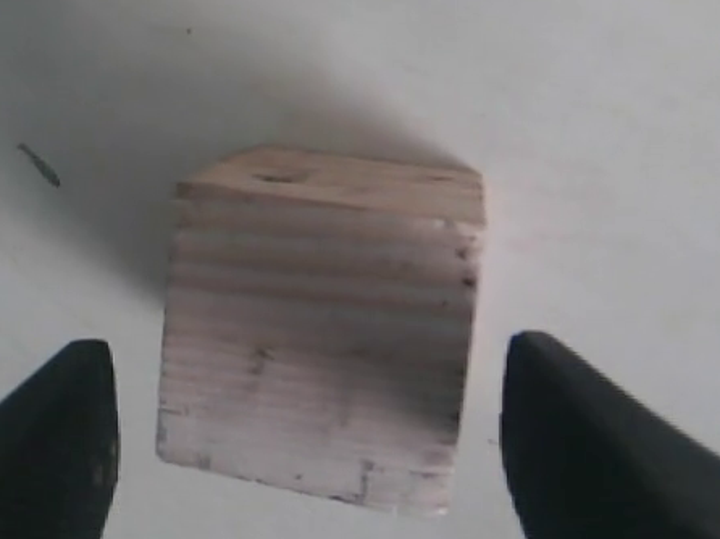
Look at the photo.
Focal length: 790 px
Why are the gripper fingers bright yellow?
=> They aren't yellow; they're dark, nearly black.
Find the gripper displacement, left-right and up-down in the camera view, that aligns it with the medium bare wood cube at (318, 334). Use inches.
=> Right 0.1 inches, up 0.2 inches
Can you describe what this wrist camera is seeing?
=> A wooden block with visible grain and a few dark marks sits on a pale, mostly plain surface. Two dark, blurry gripper fingers reach in from the lower left and lower right, one on each side of it. A soft shadow falls on the surface above and to the left of the block.
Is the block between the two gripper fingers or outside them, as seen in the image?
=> Between
Project the fingertip-to-medium bare wood cube at (318, 334) vector onto the approach axis: how long is it? Use inches.
=> Approx. 0.4 inches
